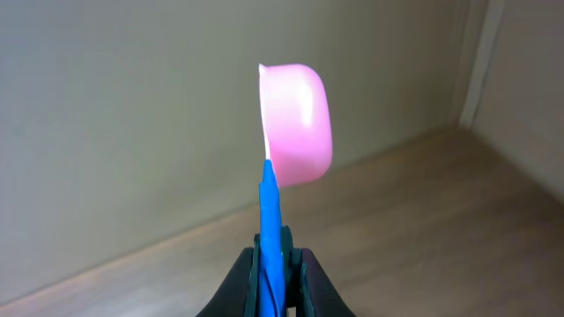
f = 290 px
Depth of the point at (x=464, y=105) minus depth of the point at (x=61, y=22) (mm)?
270
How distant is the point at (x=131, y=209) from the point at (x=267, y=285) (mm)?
585
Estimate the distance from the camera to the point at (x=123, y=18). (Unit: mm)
357
